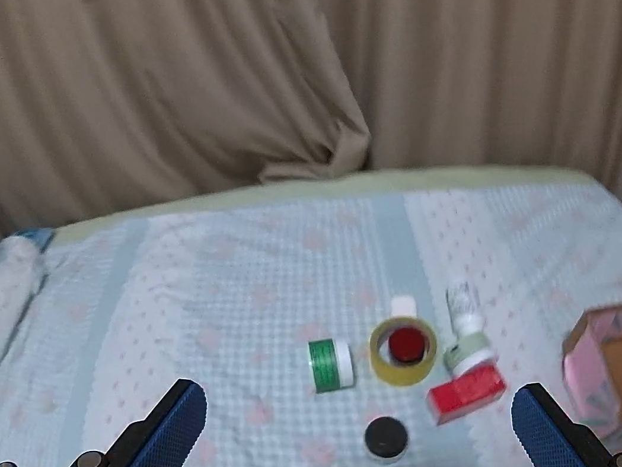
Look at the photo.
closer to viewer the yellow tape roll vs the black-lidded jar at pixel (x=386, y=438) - the black-lidded jar
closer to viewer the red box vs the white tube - the red box
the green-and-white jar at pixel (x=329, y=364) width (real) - 58 mm
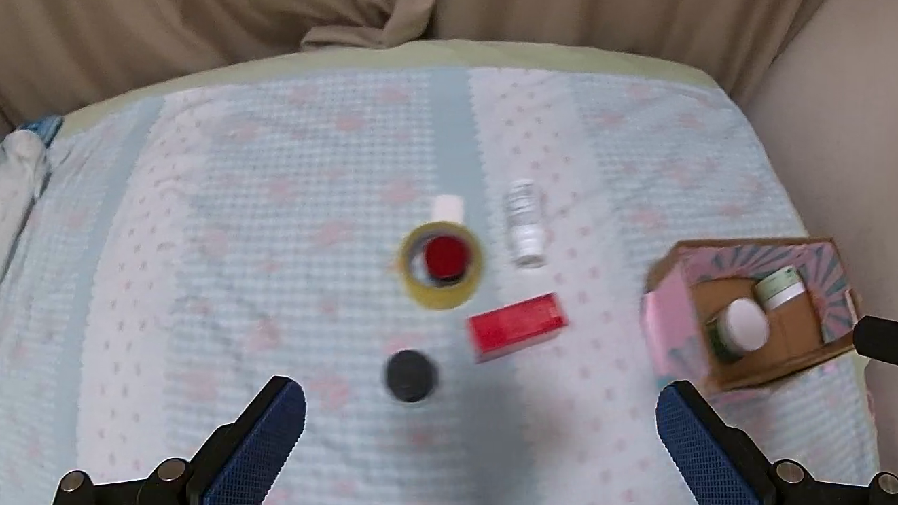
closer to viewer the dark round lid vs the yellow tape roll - the dark round lid
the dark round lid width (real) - 53 mm
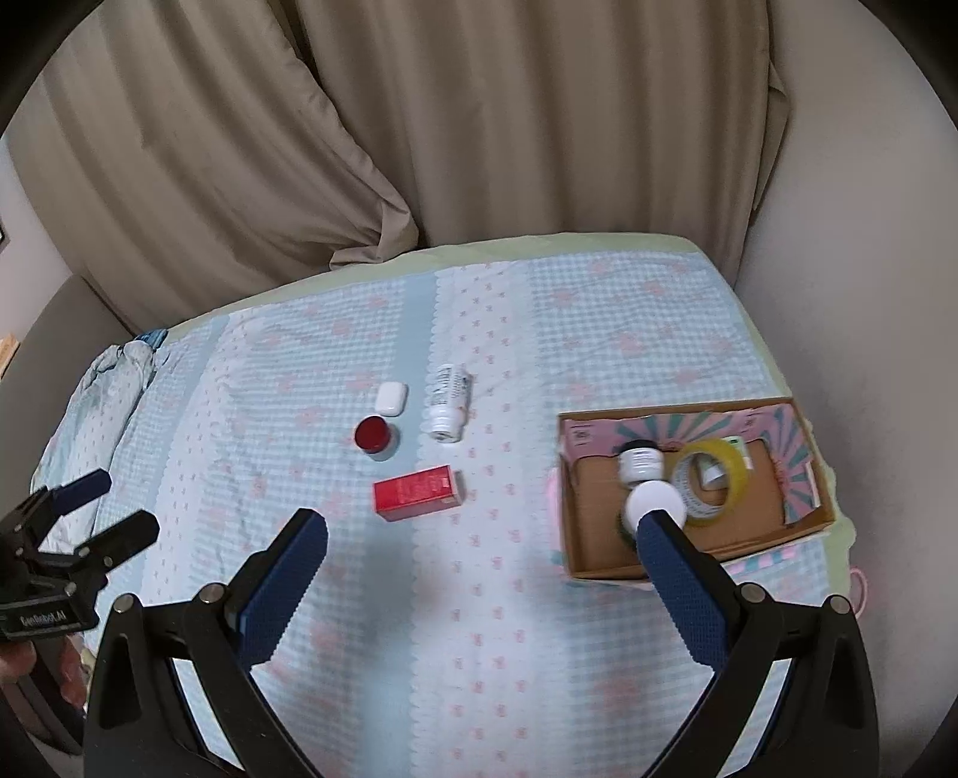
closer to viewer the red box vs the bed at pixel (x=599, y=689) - the bed
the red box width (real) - 54 mm
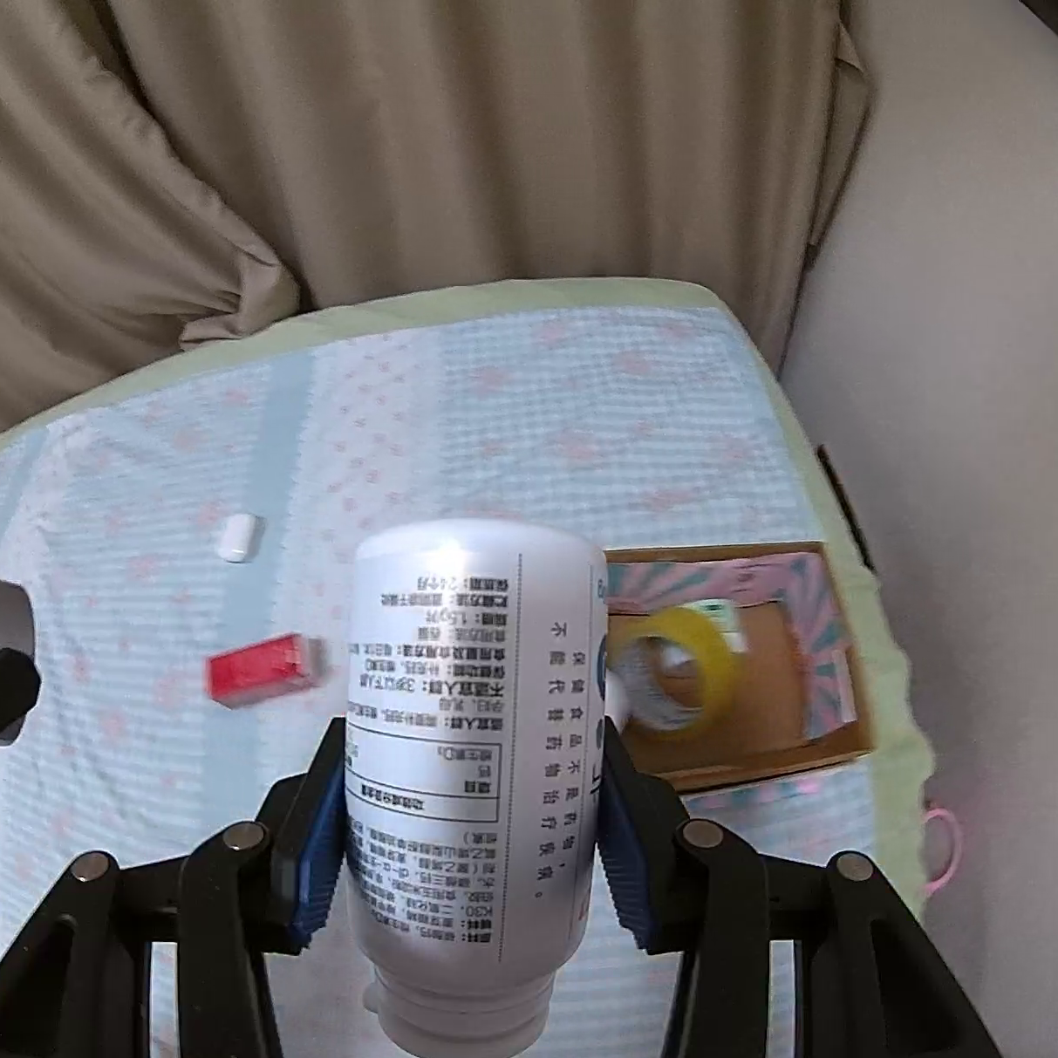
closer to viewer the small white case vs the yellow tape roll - the yellow tape roll
